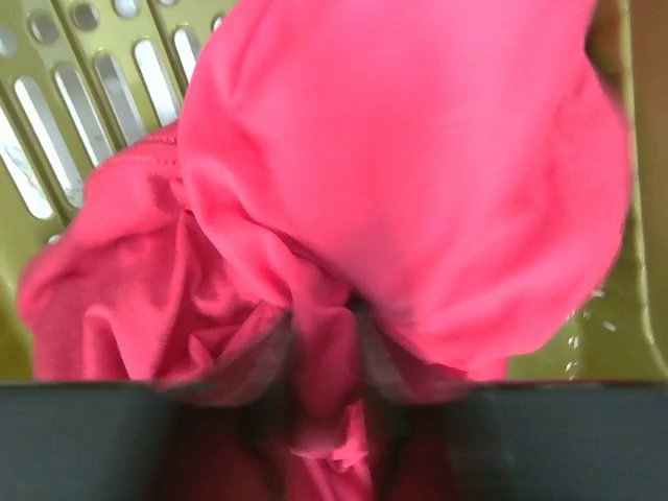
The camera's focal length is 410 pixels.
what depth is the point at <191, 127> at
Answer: 4.9 inches.
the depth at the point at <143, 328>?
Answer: 5.4 inches from the camera.
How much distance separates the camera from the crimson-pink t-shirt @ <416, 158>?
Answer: Approximately 4.9 inches.
